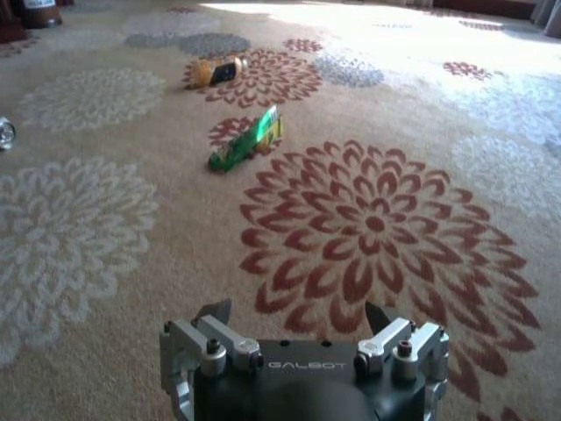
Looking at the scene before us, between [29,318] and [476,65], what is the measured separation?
1.783 meters

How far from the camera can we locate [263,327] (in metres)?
0.429

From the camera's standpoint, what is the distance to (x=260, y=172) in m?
0.700

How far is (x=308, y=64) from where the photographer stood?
128.2 cm

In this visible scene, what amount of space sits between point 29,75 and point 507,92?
1.852 metres

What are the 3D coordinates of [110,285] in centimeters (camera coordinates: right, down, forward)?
(-28.8, 8.8, 46.4)

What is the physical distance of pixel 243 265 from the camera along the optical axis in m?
0.506

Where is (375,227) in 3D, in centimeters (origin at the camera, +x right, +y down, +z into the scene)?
(18.6, 2.1, 58.7)

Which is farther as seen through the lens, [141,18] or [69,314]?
[141,18]

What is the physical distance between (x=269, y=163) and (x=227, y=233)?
0.226m

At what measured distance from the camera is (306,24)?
6.048 ft

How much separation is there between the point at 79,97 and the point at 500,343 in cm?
120.7

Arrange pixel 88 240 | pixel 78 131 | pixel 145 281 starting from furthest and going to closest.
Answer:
pixel 78 131
pixel 88 240
pixel 145 281

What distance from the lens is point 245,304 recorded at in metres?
0.454

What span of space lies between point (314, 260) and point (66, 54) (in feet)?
4.385

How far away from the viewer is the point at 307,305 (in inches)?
18.07

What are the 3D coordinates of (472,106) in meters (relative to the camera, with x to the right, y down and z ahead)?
(0.689, -0.297, 1.048)

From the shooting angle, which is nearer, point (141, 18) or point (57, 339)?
point (57, 339)

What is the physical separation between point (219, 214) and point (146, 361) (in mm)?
260

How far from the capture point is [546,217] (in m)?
0.634

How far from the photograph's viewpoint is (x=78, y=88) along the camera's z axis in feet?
3.229

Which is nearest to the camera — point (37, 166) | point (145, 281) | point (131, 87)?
point (145, 281)

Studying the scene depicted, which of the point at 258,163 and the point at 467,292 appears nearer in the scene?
the point at 467,292
